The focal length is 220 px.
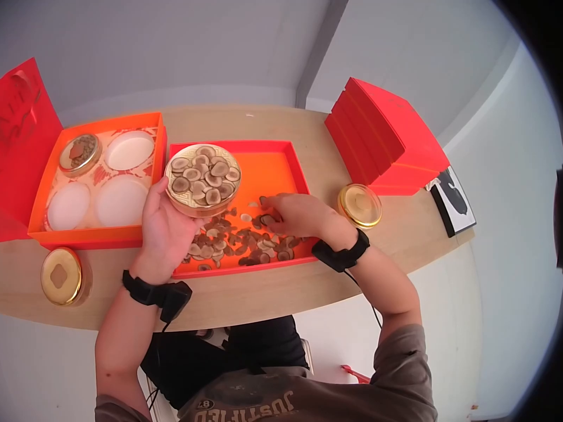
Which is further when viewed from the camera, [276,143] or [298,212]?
[276,143]

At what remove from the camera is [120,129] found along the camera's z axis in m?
0.384

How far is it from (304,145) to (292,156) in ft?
0.398

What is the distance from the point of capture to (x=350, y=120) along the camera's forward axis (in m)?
0.565

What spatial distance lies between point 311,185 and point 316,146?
160 mm

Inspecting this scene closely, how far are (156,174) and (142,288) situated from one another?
200 millimetres

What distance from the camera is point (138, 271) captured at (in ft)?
0.799

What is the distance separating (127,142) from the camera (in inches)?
14.96

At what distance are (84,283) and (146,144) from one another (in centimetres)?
32.7

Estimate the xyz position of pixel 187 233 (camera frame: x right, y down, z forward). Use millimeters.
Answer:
(-146, 36, 314)

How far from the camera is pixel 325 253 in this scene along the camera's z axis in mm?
364

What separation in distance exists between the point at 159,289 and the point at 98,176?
0.932 ft

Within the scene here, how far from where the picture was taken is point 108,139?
362 millimetres

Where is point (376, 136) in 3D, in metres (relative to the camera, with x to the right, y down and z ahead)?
(0.246, -0.184, 0.487)

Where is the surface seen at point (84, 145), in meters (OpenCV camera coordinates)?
(-0.423, -0.156, 0.313)

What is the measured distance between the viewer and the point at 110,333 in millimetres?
208

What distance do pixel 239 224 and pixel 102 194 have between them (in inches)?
11.41

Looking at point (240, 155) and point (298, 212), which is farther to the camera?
point (240, 155)

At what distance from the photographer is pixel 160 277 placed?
26.4 centimetres

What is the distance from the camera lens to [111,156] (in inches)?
14.29
